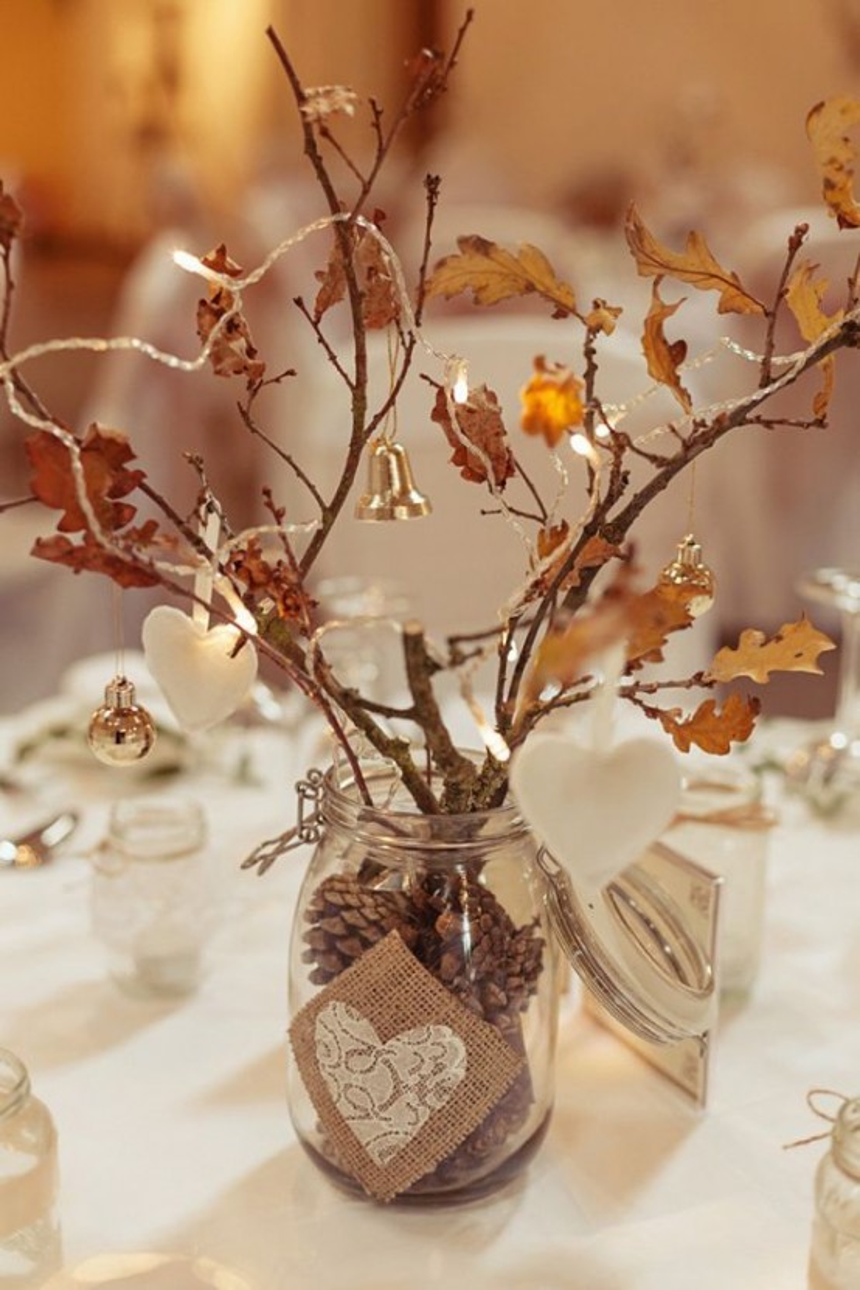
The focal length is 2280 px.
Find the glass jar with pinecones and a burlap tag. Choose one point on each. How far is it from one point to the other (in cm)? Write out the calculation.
Glass jar with pinecones: pixel (419, 997), depth ≈ 89.0 cm
Burlap tag: pixel (396, 1068), depth ≈ 90.1 cm
Offset in the image plane ≈ 3.1 cm
Depth offset = 90.1 - 89.0 = 1.1 cm
Distance = sqrt(offset in the image plane^2 + depth offset^2) = sqrt(3.1^2 + 1.1^2) = 3.3 cm
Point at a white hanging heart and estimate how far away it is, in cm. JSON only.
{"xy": [595, 801], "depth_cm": 76.8}
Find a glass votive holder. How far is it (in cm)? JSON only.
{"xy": [735, 859], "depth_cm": 113.0}
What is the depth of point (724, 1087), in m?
1.037
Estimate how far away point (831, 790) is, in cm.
133.9
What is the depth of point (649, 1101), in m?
1.023
